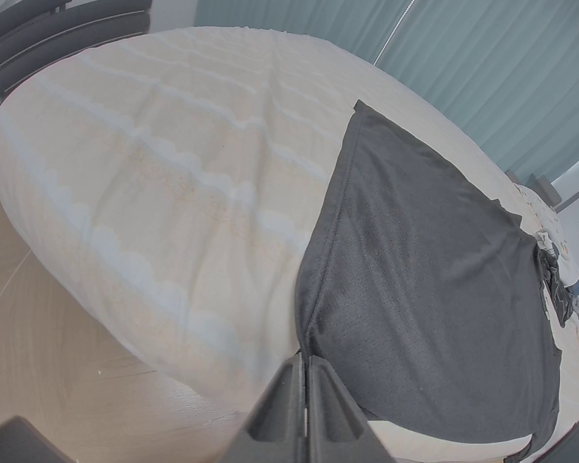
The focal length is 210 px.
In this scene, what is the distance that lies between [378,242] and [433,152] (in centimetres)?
23.9

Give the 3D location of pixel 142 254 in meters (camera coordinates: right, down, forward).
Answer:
(-0.081, 0.011, 0.101)

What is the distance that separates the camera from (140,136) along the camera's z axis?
0.14 meters

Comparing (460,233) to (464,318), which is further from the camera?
(460,233)

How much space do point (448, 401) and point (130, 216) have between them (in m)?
0.27

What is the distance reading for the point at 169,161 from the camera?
0.14 m

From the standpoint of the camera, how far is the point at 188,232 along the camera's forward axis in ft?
0.37

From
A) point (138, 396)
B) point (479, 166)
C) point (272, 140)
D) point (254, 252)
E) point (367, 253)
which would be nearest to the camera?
point (254, 252)

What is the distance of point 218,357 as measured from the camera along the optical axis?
0.09 meters

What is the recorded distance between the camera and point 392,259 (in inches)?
6.02

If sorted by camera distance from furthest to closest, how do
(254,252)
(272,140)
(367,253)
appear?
(272,140) > (367,253) > (254,252)

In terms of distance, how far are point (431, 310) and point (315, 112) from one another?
0.863 ft

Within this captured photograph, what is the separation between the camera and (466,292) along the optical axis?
0.17m

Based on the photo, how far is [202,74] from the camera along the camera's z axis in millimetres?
232

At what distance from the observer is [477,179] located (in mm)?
428

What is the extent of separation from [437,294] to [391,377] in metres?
0.09

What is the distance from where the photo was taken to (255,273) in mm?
112

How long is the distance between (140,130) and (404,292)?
249 millimetres

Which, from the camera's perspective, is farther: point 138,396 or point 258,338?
point 138,396

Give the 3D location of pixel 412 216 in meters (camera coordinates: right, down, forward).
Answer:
(0.123, -0.017, 0.189)

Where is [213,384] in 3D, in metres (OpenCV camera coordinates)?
(-0.044, 0.083, 0.093)

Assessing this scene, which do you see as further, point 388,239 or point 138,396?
point 138,396

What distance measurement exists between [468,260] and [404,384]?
16.8 cm
